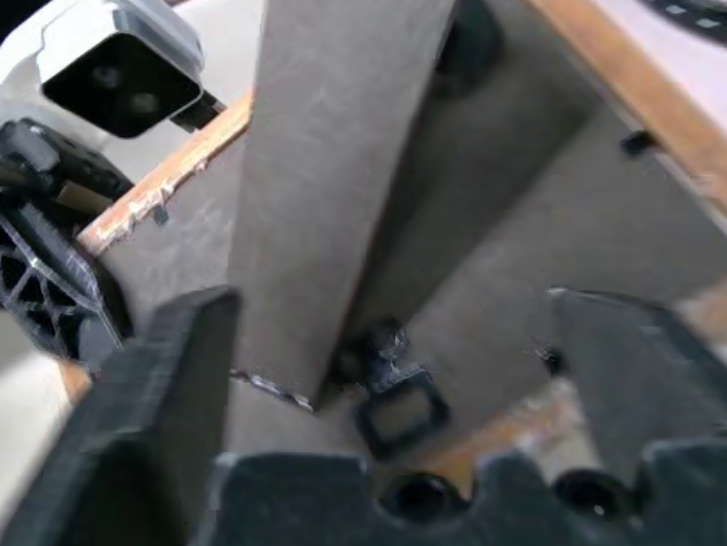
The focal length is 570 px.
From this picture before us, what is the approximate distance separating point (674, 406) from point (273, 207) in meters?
0.081

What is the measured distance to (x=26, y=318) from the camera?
16.3 cm

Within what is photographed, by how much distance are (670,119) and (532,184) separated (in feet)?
0.086

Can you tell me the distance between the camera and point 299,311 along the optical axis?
124 millimetres

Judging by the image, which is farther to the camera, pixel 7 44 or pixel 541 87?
pixel 7 44

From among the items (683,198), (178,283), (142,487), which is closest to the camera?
(142,487)

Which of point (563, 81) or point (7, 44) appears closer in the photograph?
point (563, 81)

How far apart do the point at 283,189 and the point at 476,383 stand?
2.23 inches

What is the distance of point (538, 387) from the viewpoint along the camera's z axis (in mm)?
115

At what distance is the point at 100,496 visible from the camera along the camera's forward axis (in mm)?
62

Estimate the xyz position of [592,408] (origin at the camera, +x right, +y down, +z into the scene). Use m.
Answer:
(0.037, 0.022, 0.092)

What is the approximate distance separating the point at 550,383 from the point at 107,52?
14.9cm

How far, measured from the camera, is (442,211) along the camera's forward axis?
0.119 metres

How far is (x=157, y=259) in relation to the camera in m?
0.150

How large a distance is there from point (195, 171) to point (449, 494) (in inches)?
4.47

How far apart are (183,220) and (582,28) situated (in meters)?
0.101

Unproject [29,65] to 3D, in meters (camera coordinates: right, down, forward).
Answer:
(-0.099, -0.062, 0.169)

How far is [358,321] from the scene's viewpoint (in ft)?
0.413

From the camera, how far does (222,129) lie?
14.3cm

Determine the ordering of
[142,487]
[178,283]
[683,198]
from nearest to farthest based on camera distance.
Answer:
[142,487] < [683,198] < [178,283]

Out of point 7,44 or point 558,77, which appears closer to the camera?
point 558,77

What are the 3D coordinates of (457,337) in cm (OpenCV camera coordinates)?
(2.0, 1.4, 12.0)

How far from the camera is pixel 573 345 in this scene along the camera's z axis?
10.0cm
